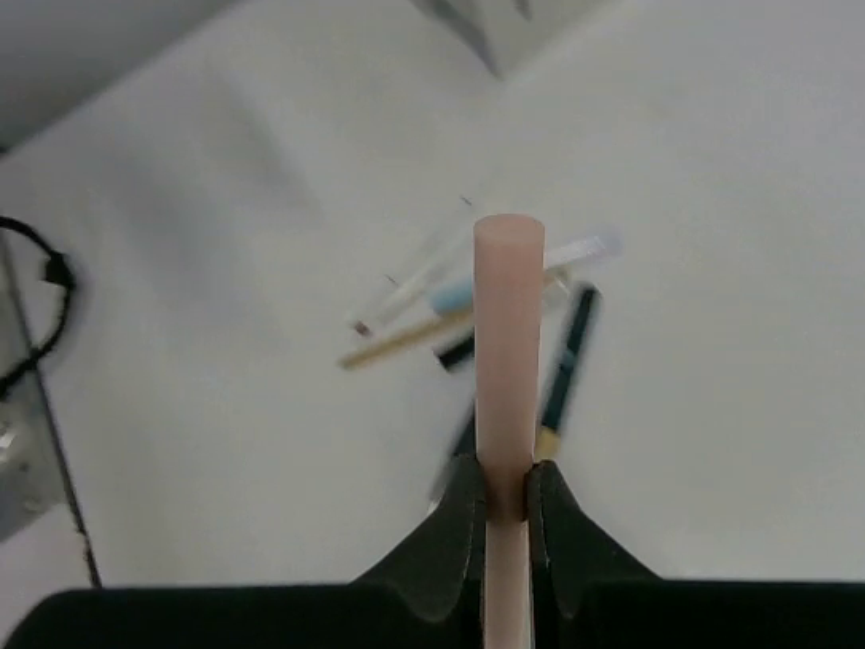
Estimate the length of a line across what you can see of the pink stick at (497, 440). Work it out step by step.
True size: about 1.1 cm
Endpoints: (478, 440), (534, 440)
Size in the image = 534 - 478 = 56 px
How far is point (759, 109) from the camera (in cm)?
40.4
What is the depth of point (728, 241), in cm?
37.4
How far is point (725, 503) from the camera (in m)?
0.321
